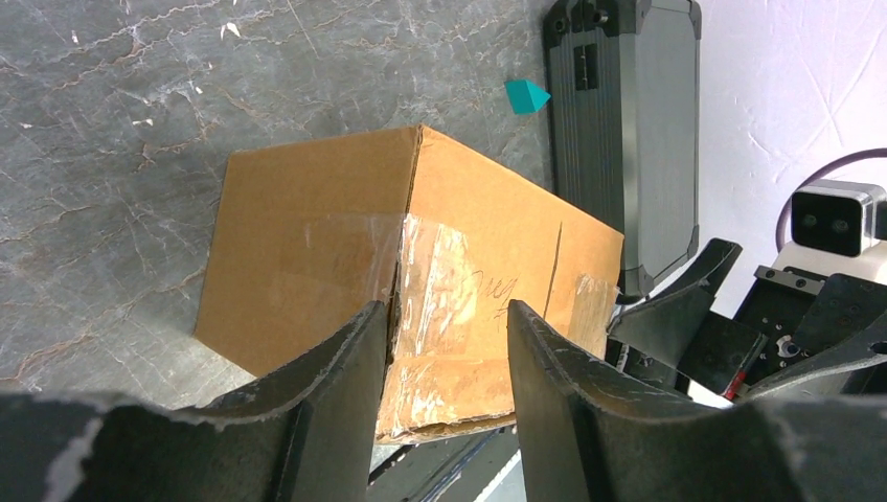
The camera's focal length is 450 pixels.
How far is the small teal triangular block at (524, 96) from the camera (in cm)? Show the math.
Physical span ≈ 4.4 cm
Endpoints: (508, 96), (550, 96)
Apparent span = 550 − 508 = 42 px
Distance from the camera = focal length × physical span / apparent span = 450 × 4.4 / 42 = 47.1 cm
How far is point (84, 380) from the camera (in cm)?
22.0
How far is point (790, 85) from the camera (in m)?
0.584
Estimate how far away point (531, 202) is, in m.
0.208
